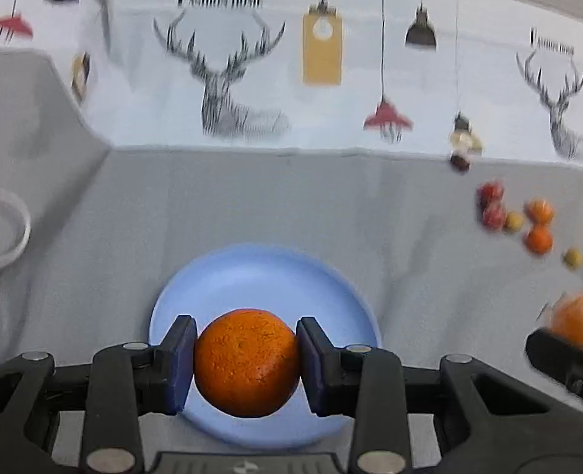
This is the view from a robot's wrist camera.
**Depth to pixel (277, 77), please. No need to be exact. Tell me briefly.**
Pixel (277, 77) has a depth from the camera of 0.66 metres.

**Looking at this photo, what's the depth of pixel (93, 283)? No need to be exact. Tell me briefly.**
From the viewpoint of this photo, pixel (93, 283) is 0.41 metres away.

**Tell me which of pixel (346, 10) and pixel (12, 311) sits nearer to the lens. Tell me briefly.**
Of pixel (346, 10) and pixel (12, 311), the lower depth value goes to pixel (12, 311).

